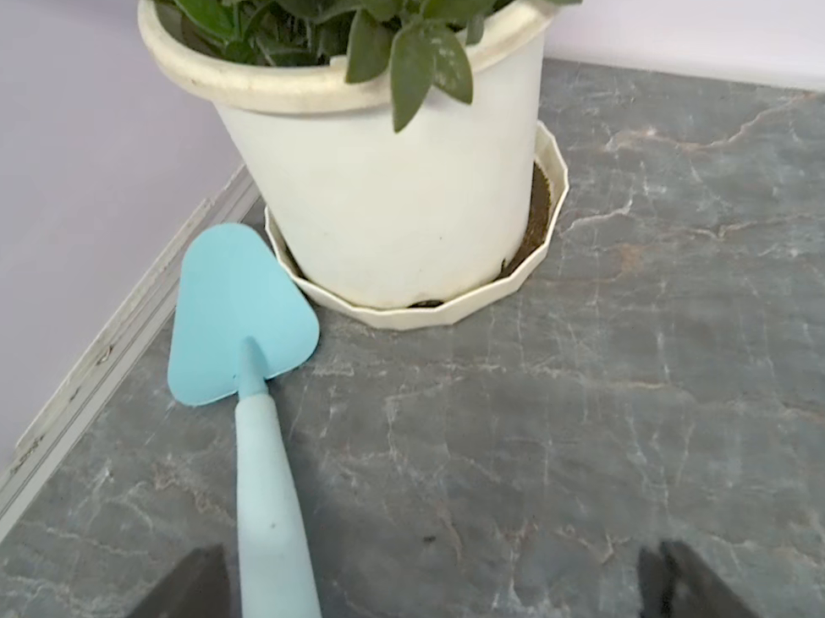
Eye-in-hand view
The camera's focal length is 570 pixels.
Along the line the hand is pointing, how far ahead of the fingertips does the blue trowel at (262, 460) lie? ~11 centimeters.
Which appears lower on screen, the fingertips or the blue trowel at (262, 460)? The fingertips.
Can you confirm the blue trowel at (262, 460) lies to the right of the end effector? No.
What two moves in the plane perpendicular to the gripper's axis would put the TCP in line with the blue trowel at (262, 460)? Left by 7 centimeters, then down by 8 centimeters.
